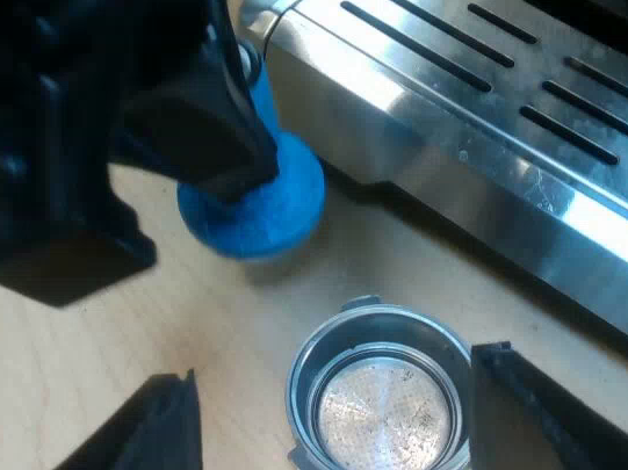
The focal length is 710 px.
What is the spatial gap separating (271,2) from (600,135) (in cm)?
12.9

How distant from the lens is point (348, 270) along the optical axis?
0.273 metres

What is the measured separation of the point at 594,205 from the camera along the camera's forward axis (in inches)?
8.91

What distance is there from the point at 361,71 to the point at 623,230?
0.103 meters

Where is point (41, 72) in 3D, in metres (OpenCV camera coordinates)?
(-0.048, -0.028, 0.126)

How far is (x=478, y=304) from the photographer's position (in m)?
0.267

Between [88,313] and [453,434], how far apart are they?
0.136 m

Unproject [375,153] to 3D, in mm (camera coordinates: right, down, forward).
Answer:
(23, -30, 260)

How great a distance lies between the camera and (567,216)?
22.7 cm

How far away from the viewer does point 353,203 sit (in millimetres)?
290

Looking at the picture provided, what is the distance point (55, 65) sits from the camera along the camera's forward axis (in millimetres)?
126

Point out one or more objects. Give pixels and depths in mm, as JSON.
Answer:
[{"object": "metal holder", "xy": [385, 419], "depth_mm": 223}, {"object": "blue tamper", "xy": [269, 210], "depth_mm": 229}]

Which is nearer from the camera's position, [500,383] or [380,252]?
[500,383]

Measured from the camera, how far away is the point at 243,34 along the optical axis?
27.2cm

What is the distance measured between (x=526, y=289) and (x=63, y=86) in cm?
19.9

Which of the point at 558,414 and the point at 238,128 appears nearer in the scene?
the point at 558,414

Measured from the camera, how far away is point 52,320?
0.848ft

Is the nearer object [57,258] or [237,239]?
[57,258]
